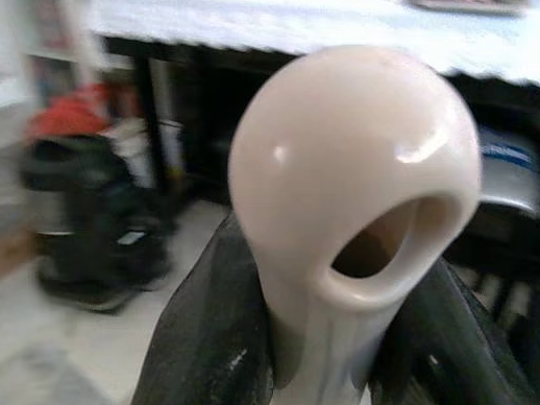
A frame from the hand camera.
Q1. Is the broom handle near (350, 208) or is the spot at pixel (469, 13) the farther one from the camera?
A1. spot at pixel (469, 13)

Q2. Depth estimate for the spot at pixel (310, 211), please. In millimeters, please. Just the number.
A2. 73

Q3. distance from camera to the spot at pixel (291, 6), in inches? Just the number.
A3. 32.9

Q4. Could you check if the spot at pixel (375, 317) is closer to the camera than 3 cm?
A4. no

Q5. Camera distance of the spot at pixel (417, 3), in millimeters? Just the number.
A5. 750

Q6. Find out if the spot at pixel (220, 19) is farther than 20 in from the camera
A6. yes

